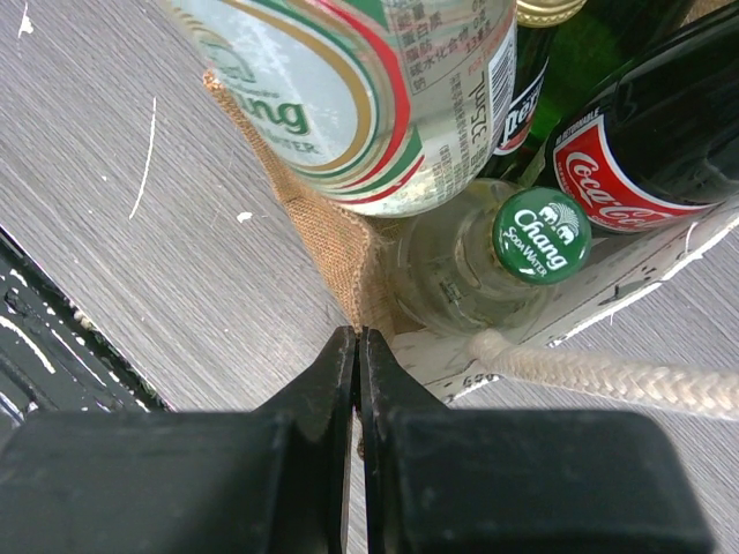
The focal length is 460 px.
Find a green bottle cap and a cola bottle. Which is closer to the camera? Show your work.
Green bottle cap: at (543, 237), depth ~ 12.1 cm
Cola bottle: at (648, 156), depth ~ 14.5 cm
Comparison: 12.1 < 14.5
Answer: green bottle cap
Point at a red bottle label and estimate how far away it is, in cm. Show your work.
Position in the image: (589, 173)
Edge pixels: (560, 136), (663, 225)
Apparent size = sqrt((663 - 560)**2 + (225 - 136)**2) = 136 px
Physical size ~ 5.1 cm
Distance from the camera = focal length * physical size / apparent size = 460 * 5.1 / 136 = 17.2 cm
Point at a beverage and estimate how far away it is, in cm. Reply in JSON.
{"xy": [476, 264], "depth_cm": 14.3}
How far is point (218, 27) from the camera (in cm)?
6.9
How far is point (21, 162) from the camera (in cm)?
28.9
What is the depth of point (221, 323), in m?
0.286
